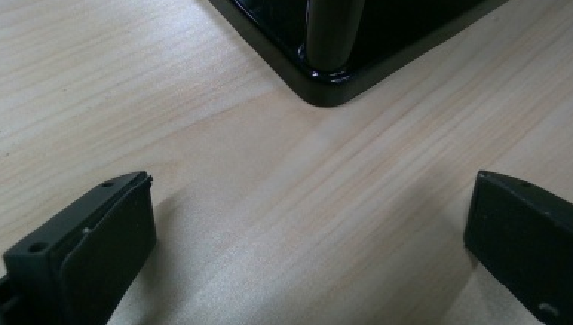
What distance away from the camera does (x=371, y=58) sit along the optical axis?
113 millimetres

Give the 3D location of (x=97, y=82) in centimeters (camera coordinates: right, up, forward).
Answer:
(-7.3, 3.1, 12.2)

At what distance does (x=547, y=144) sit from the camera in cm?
11.4

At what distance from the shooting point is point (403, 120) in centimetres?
11.7

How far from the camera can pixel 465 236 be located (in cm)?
9.7

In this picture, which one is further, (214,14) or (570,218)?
(214,14)

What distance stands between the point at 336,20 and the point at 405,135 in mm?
47

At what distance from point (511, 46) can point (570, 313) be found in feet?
0.369

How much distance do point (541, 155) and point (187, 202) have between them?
0.120 metres

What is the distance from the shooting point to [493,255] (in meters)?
0.079

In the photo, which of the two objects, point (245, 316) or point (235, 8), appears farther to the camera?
point (235, 8)

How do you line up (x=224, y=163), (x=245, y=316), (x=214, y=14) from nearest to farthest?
(x=245, y=316) → (x=224, y=163) → (x=214, y=14)

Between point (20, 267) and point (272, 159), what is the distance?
7.3 centimetres

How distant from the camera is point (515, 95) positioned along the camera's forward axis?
123mm

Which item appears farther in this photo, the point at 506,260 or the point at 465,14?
the point at 465,14

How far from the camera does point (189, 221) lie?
0.099m

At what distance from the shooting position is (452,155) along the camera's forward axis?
0.111 m

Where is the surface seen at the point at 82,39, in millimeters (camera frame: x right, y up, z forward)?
(-85, 51, 131)

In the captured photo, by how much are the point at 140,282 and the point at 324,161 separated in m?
0.067

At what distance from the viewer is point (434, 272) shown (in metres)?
0.094

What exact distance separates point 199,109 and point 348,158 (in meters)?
0.056

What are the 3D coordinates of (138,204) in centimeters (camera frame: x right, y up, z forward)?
(-3.5, -1.0, 7.5)

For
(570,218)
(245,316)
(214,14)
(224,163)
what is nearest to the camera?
(570,218)
